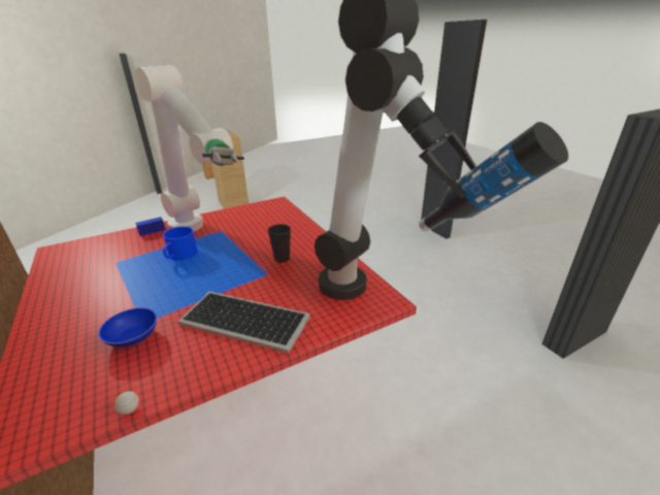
**Question:** what depth is the mug near <179, 245> at
In m, please. Just the number.
**Answer:** 1.145

**Question:** How far into the scene is the surface at <116, 386>, counting from the camera, in m? Just the number.
**Answer:** 0.744

**Question:** is the surface at <276, 270> further away than 3 m from cam
(Y/N)
**Answer:** N

**Question:** Seen from the camera, which is farther off, the bottle near <502, 174> or the keyboard near <246, 321>?
**Answer:** keyboard

**Question:** Would you say the surface at <241, 472> is behind the surface at <135, 322>, depth-wise, from the camera's view? (Y/N)
**Answer:** Y

**Question:** Tell me the distance between the camera and the bowl near <128, 327>. In m, please. Just the number.
**Answer:** 0.888

**Question:** Tell me the distance from the viewpoint to the surface at <414, 70>. In m, please. Just the number.
**Answer:** 0.667

**Question:** Taking 1 m as the threshold, is the surface at <377, 78> beyond it from the camera? (Y/N)
**Answer:** N

